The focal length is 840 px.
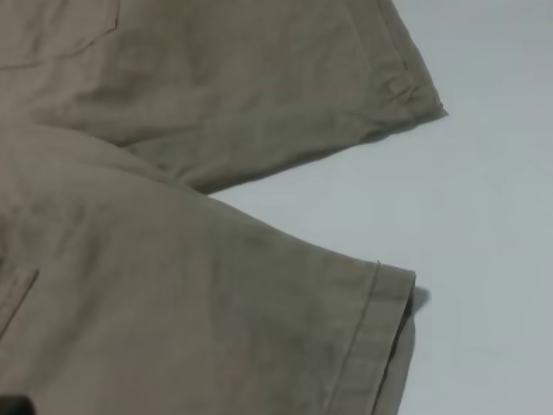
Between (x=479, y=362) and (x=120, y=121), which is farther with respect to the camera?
(x=120, y=121)

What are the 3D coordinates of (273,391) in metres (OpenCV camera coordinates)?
(-0.001, 0.089, 0.406)

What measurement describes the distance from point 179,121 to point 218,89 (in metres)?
0.037

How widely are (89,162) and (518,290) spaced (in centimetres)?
24.7

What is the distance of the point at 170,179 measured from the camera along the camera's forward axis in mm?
484

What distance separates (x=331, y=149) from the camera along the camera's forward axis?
0.520 m

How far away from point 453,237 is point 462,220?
0.047 ft

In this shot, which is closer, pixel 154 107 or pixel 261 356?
pixel 261 356

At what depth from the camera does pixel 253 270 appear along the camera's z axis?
44.8 cm

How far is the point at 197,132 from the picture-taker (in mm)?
516

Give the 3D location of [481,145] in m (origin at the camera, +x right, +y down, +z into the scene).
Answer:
(0.128, -0.039, 0.522)

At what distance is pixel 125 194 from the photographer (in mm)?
470

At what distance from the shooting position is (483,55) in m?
0.582

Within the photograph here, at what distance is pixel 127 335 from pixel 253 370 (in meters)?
0.065

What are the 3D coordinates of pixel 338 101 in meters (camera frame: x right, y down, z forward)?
(0.039, -0.067, 0.536)

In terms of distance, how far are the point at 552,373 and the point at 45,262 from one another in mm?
263

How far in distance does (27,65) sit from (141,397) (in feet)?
0.796

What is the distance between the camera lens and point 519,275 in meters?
0.453

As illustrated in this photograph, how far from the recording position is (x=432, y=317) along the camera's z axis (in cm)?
43.6

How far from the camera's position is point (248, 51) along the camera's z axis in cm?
56.3

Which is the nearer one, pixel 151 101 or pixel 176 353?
pixel 176 353
